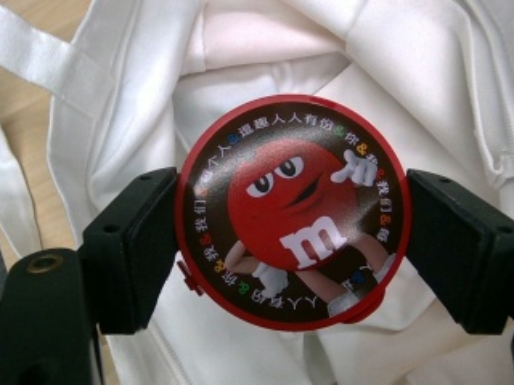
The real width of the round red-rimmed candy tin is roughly 58 millimeters.
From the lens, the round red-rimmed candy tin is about 80 millimeters away.
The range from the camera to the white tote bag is 190 millimeters.
